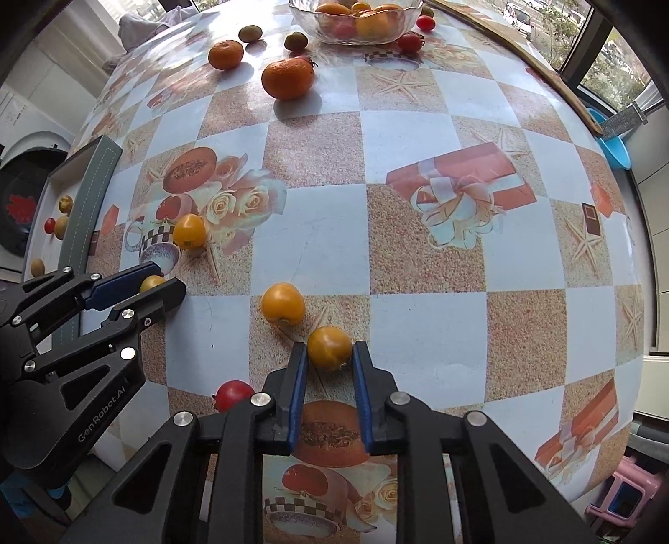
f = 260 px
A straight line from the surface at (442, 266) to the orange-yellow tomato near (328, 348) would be 7.4 cm long.
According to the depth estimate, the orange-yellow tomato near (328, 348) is 11.4 cm from the camera.
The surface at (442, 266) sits 12.8 cm from the camera.
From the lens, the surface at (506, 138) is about 13.1 cm away.
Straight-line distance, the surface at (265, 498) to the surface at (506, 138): 29.3 cm.
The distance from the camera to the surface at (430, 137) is 13.9 cm.
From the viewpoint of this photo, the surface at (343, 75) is 15.7 cm away.
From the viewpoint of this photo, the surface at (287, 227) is 14.3 cm away.
